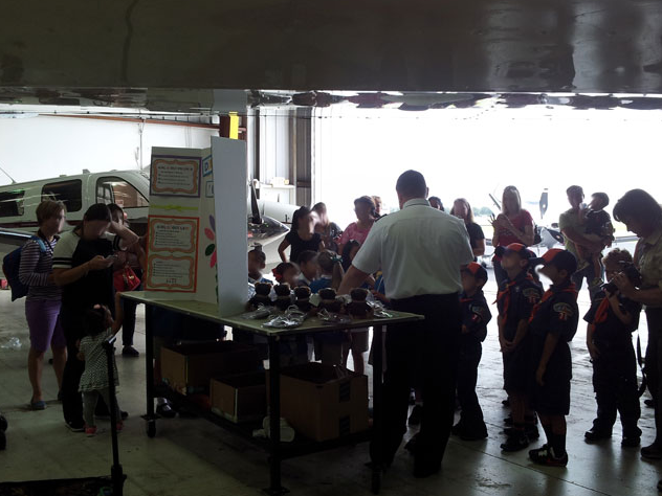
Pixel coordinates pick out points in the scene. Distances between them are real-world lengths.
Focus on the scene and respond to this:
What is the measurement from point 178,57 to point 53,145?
16.7 m

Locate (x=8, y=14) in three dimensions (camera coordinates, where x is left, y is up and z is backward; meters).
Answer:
(0.50, 0.36, -1.03)

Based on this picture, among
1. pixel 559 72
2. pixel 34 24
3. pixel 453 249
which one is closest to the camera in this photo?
pixel 34 24

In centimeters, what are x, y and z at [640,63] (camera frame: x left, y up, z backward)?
(-59, 35, -122)

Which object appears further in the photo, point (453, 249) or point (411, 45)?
point (453, 249)

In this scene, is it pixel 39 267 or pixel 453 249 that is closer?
pixel 453 249

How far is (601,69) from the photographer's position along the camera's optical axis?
127cm

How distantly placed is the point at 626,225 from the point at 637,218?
68mm

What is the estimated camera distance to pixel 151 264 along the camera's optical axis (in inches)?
174

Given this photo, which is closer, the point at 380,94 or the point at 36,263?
the point at 380,94

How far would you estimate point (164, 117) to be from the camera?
2.35m

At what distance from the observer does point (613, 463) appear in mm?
4037

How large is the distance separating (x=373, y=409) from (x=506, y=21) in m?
3.17

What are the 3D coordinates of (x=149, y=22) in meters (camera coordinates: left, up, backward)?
(0.29, 0.36, -1.04)

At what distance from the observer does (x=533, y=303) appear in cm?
421

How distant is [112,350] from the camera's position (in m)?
2.97

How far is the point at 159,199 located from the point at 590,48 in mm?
3649

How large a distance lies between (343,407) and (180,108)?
2.27 metres

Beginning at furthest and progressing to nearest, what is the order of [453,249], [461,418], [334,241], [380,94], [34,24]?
[334,241] → [461,418] → [453,249] → [380,94] → [34,24]

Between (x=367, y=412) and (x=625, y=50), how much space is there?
305 cm

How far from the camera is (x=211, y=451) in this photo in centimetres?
431

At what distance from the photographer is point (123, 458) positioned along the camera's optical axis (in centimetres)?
417

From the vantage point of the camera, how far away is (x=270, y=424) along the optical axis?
11.3ft
